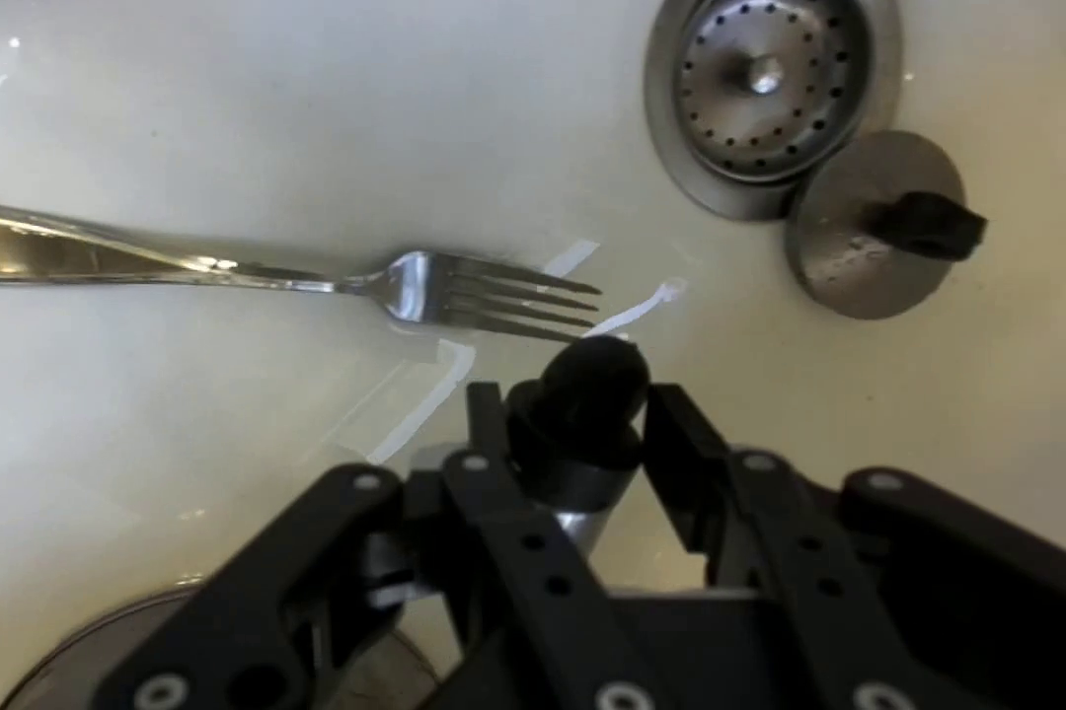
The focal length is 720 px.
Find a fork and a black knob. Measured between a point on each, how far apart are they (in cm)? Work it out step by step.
Fork: pixel (247, 276), depth ≈ 24.4 cm
Black knob: pixel (932, 227), depth ≈ 25.6 cm
Difference in the image plane ≈ 23.9 cm
Depth difference = 25.6 - 24.4 = 1.2 cm
Straight-line distance = sqrt(difference in the image plane^2 + depth difference^2) = sqrt(23.9^2 + 1.2^2) = 23.9 cm
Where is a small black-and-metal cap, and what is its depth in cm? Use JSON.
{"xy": [577, 455], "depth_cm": 16.0}
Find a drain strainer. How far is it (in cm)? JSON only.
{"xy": [765, 90], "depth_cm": 27.8}
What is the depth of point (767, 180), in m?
0.286
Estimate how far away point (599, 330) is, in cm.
28.5
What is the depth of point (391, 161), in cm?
24.7
